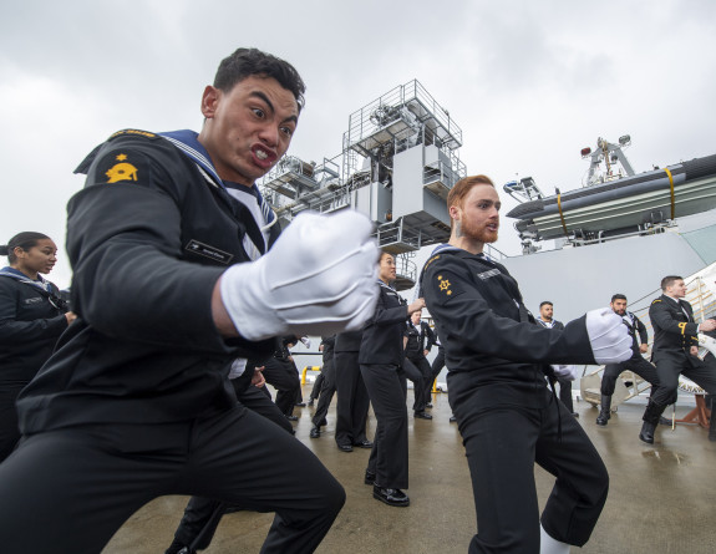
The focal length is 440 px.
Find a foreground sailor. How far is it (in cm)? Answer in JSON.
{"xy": [514, 389], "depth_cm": 158.3}
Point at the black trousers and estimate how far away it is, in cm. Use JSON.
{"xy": [514, 472], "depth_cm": 142.4}
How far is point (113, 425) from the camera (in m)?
1.016
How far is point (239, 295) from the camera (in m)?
0.700
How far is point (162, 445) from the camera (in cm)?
108.3
